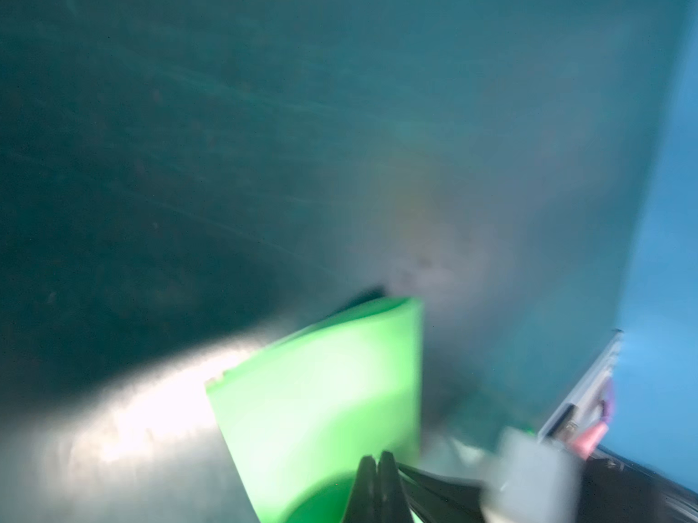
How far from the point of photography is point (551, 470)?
0.09 metres

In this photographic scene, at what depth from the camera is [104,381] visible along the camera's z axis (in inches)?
3.85

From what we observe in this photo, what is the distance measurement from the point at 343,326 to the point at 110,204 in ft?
0.30

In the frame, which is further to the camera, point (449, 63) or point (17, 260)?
point (449, 63)

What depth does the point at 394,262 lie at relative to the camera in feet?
0.51

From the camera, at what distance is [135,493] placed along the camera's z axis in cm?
10.9

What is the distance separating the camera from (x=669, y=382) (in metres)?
0.47

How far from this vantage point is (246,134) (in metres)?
0.11

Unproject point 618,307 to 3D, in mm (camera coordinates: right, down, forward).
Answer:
(468, 75, 482)

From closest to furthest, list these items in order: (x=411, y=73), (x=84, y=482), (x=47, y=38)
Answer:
(x=47, y=38) < (x=84, y=482) < (x=411, y=73)

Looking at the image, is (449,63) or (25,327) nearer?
(25,327)

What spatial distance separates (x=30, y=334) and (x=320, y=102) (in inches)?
4.20

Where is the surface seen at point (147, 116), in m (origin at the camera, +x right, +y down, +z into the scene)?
(-0.054, -0.037, 0.091)

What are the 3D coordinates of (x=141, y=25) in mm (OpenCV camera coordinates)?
(-52, -56, 87)

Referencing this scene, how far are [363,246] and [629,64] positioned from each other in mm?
331

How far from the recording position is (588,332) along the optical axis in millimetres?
407

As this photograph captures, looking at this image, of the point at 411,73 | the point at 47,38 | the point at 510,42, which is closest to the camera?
the point at 47,38

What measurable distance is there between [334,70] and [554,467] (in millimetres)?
152

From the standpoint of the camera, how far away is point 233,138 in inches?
4.10

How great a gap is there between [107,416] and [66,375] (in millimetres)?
17

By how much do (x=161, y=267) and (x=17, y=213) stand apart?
0.03 m

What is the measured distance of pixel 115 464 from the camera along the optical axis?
0.10 m

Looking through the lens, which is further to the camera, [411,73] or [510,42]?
[510,42]
